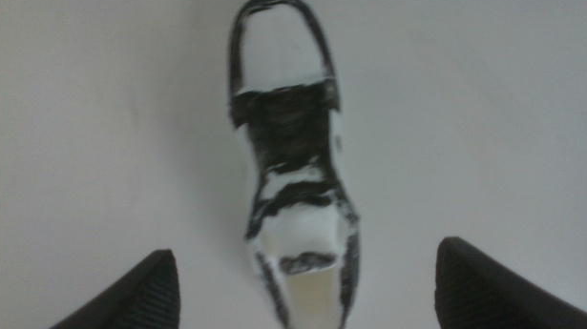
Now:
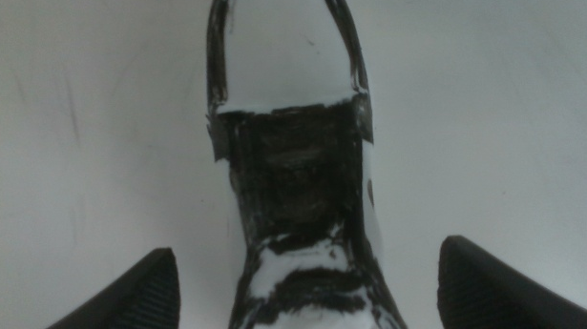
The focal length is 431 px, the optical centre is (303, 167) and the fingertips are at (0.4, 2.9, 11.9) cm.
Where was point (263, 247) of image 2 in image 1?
[269, 171]
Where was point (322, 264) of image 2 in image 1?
[305, 179]
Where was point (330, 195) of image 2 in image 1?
[310, 139]
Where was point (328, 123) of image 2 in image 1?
[308, 96]
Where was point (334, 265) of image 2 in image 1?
[313, 178]
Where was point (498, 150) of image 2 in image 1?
[432, 122]
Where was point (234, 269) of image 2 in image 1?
[250, 194]
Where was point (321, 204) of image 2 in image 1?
[304, 145]
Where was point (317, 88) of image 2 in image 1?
[301, 75]
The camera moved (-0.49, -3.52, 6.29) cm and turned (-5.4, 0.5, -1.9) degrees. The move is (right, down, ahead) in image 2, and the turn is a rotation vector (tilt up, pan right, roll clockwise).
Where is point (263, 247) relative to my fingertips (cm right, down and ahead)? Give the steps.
In image 1: (269, 171)
Lens distortion: small
Without the rotation = (269, 171) rotated by (5.4, -0.5, 1.9) degrees = (266, 129)
Shift in y = 129 − 247 = -118 px
Pixels from centre = 129 − 167 = -38 px
Depth = (focal length × move down − pixels from centre × move ahead) / shift = (431 × (-3.52) − (-38) × 6.29) / (-118) = (-1517.12 − (-239.02)) / (-118) = -1278.1 / (-118) = 10.8 cm
Right of the camera = (x − centre x) × depth / focal length = (263 − 303) × 10.8 / 431 = -1.0 cm
Down from the camera = (y − centre y) × depth / focal length = (247 − 167) × 10.8 / 431 = 2.0 cm
From the fingertips = (right, down, depth) − fingertips = (-1.0, 2.0, 10.8) − (0.4, 2.9, 11.9) = (-1.4, -0.9, -1.1) cm
Is that point where the fingertips would close? maybe
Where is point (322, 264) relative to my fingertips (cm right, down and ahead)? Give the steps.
In image 1: (305, 179)
Lens distortion: small
Without the rotation = (305, 179) rotated by (5.4, -0.5, 1.9) degrees = (302, 138)
Shift in y = 138 − 264 = -126 px
Pixels from centre = 138 − 167 = -29 px
Depth = (focal length × move down − pixels from centre × move ahead) / shift = (431 × (-3.52) − (-29) × 6.29) / (-126) = (-1517.12 − (-182.41)) / (-126) = -1334.71 / (-126) = 10.6 cm
Right of the camera = (x − centre x) × depth / focal length = (322 − 303) × 10.6 / 431 = 0.5 cm
Down from the camera = (y − centre y) × depth / focal length = (264 − 167) × 10.6 / 431 = 2.4 cm
From the fingertips = (right, down, depth) − fingertips = (0.5, 2.4, 10.6) − (0.4, 2.9, 11.9) = (0.1, -0.5, -1.3) cm
Is that point where the fingertips would close? yes
